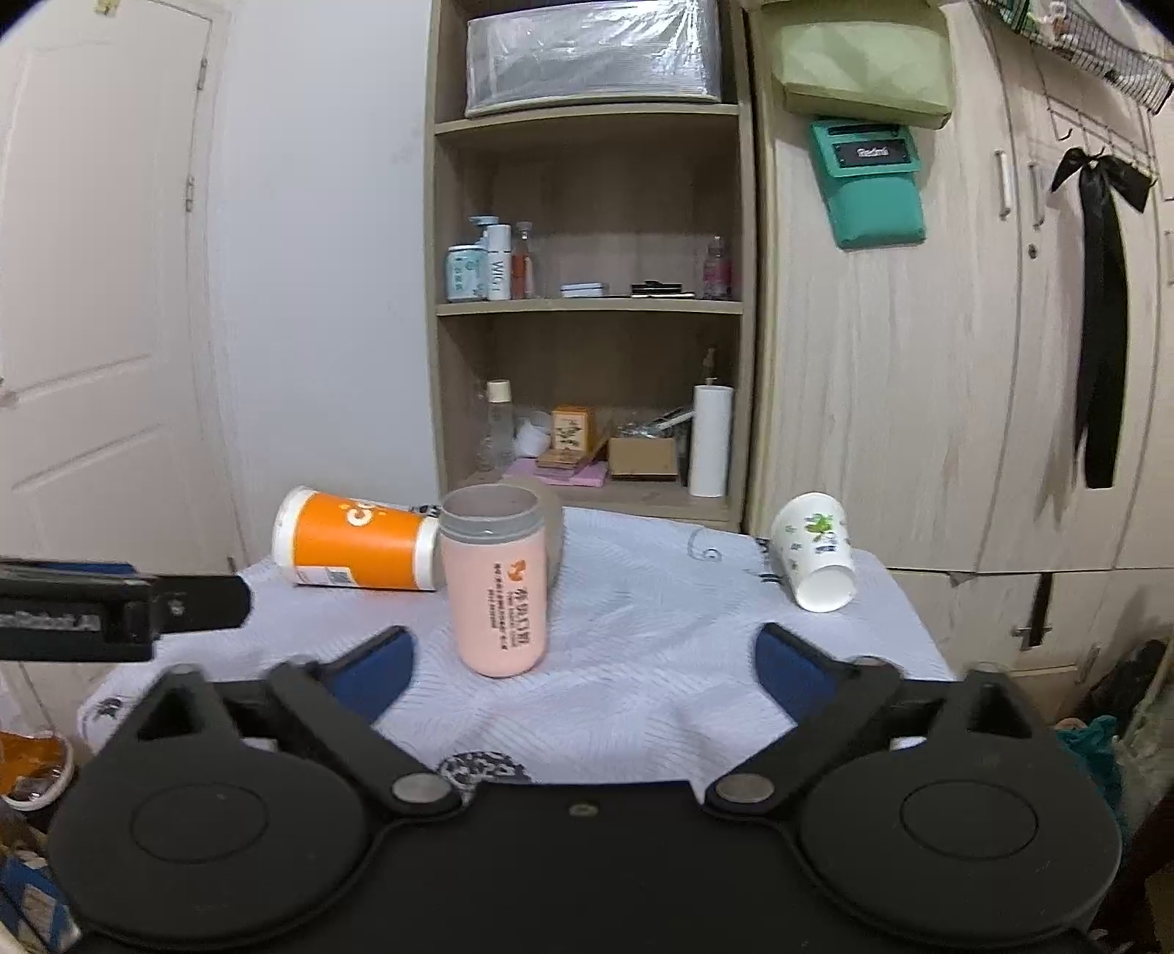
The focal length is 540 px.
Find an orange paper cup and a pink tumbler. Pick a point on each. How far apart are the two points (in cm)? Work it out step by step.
Orange paper cup: pixel (328, 541), depth ≈ 40.3 cm
Pink tumbler: pixel (491, 525), depth ≈ 29.0 cm
Difference across the image ≈ 15.8 cm
Depth difference = 40.3 − 29.0 = 11.3 cm
Distance = √(difference across the image² + depth difference²) = √(15.8² + 11.3²) = 19.4 cm
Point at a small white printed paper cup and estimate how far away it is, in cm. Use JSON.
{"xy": [808, 531], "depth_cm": 41.3}
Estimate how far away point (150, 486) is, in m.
1.060
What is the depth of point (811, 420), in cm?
68.9
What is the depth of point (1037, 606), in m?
0.708
